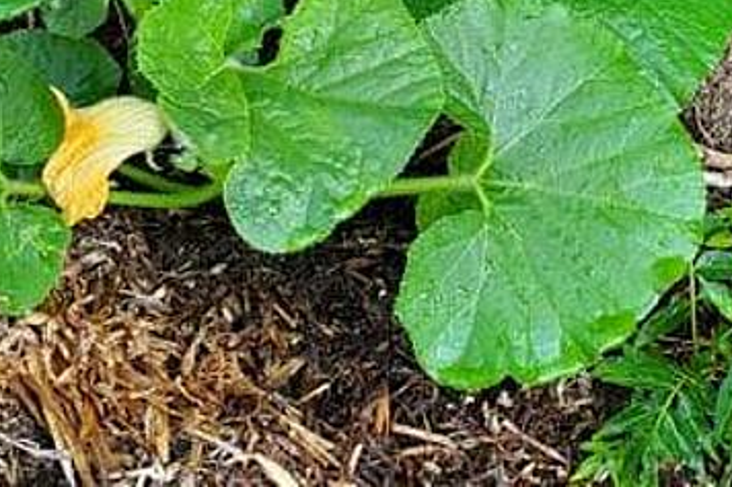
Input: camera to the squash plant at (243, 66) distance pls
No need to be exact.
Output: About 144 centimetres.
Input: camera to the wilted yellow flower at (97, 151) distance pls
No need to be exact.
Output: About 145 centimetres.
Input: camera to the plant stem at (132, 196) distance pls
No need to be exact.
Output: About 151 centimetres.
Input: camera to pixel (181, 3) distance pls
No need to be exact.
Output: About 141 centimetres.
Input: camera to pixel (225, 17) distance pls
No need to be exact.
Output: About 143 centimetres.
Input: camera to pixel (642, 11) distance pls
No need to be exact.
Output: About 155 centimetres.
